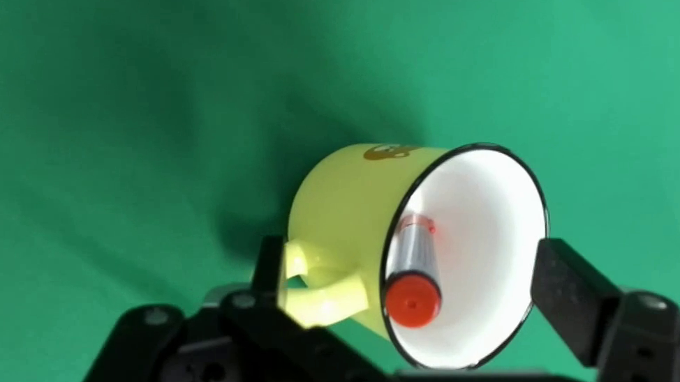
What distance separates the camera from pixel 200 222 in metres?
0.23

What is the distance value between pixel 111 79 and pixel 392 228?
4.91 inches

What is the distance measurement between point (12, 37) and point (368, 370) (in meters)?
0.17

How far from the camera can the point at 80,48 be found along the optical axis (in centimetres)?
19.2

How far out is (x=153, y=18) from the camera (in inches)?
8.08

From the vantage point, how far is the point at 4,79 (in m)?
0.18

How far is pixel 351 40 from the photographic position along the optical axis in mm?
260

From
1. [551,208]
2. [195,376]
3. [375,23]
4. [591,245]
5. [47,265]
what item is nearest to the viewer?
[195,376]

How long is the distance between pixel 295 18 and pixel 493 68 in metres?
0.14

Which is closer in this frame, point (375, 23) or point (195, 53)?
point (195, 53)

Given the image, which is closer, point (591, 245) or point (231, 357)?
point (231, 357)

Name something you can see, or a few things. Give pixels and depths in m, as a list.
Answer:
- marker [417,263]: 0.179 m
- handle [327,300]: 0.187 m

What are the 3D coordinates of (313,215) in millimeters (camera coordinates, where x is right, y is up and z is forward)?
(-12, -11, 233)

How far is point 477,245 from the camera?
250mm

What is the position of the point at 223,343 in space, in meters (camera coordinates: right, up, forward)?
(-0.026, -0.034, 0.111)

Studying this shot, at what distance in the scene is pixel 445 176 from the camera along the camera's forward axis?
25.1 centimetres

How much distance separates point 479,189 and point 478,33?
11.6 cm

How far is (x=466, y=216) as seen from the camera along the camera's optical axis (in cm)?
25.5
